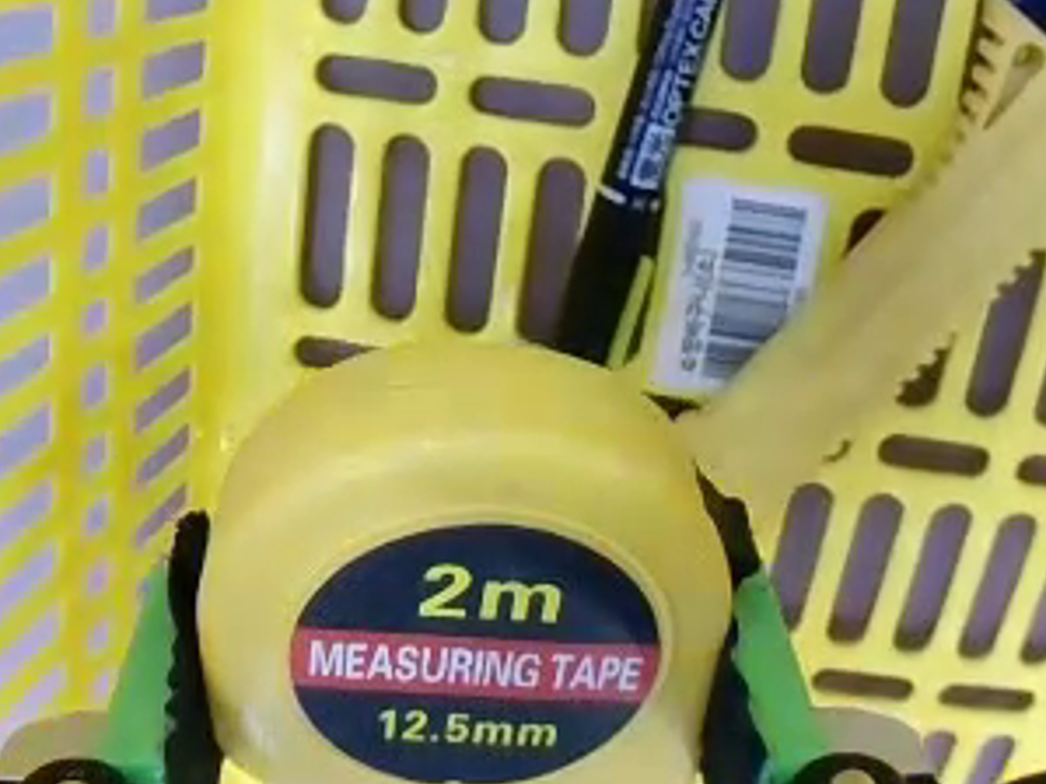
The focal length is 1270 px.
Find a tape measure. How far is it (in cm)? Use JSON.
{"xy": [463, 610], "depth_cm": 11.7}
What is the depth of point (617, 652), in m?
0.119
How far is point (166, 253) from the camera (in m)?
0.211
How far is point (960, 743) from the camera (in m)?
0.239
